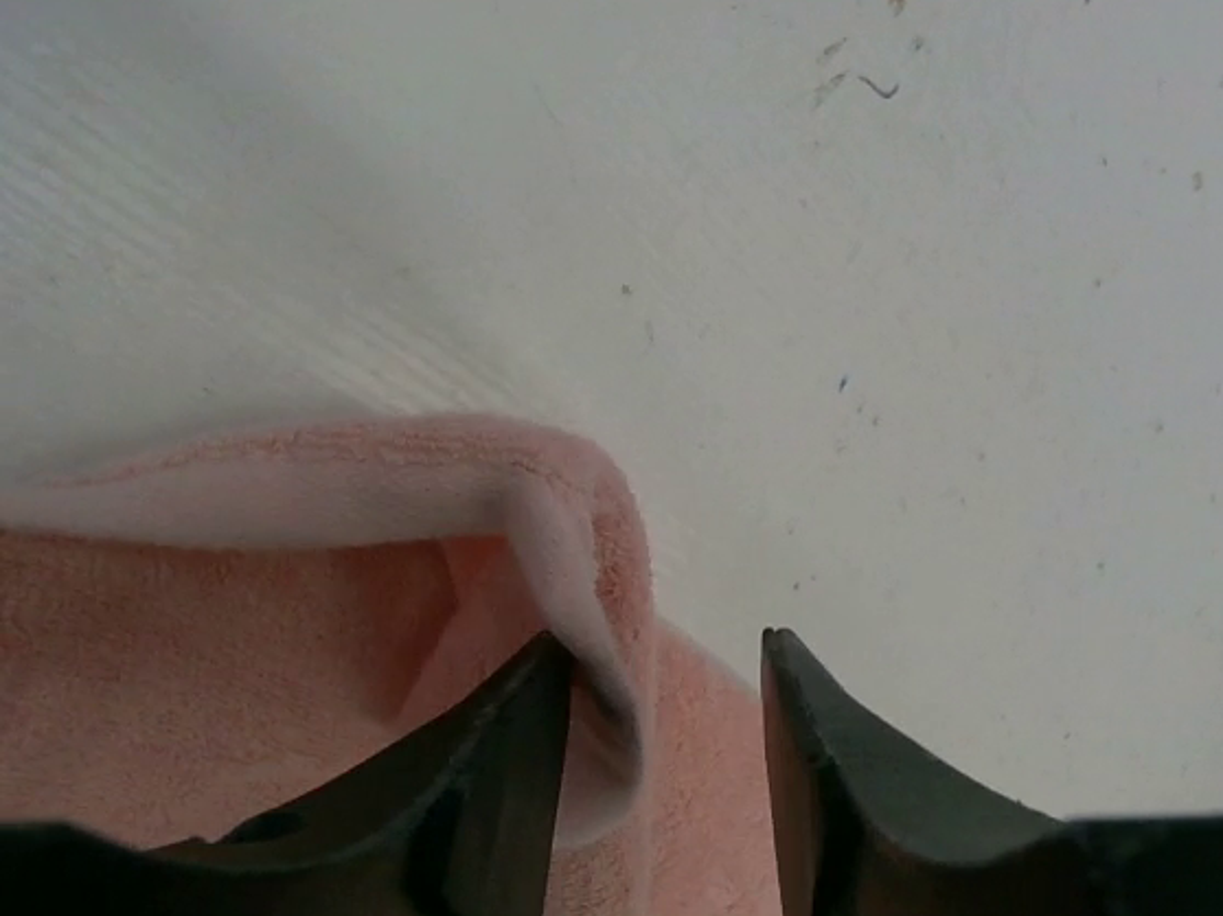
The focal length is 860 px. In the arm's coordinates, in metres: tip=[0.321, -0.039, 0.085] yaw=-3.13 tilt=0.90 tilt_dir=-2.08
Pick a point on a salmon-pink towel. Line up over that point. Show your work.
Salmon-pink towel: pixel (242, 612)
Where the gripper would land: (586, 604)
Gap right in the picture ≈ -0.061 m
Gap up in the picture ≈ -0.001 m
Picture right, in the arm's axes = (cos(yaw), sin(yaw)) = (cos(-3.13), sin(-3.13)) = (-1.000, -0.012)
Picture up, in the arm's axes = (-sin(yaw), cos(yaw)) = (0.012, -1.000)
Move = gap right × picture right + gap up × picture up = -0.061 × (-1.000, -0.012) + (-0.001) × (0.012, -1.000) = (0.061, 0.002) m
Goal = tip + move = (0.321, -0.039) + (0.061, 0.002) = (0.382, -0.037) m
Distance to move = √(0.061² + 0.002²) = 0.061 m
Lined up already (within 0.02 m)? 0.061 ≥ 0.02, so no
